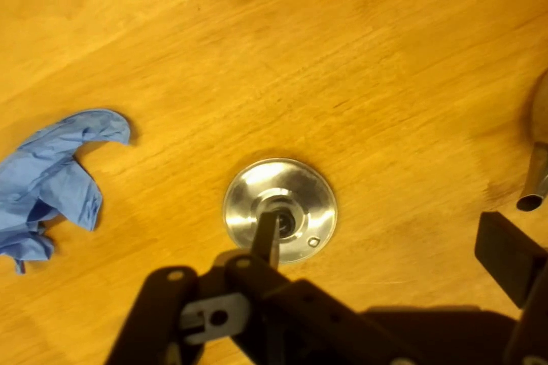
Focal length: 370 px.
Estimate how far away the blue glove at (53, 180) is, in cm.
28.6
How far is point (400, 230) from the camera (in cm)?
33.0
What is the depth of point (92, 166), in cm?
30.5
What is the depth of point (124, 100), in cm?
28.9
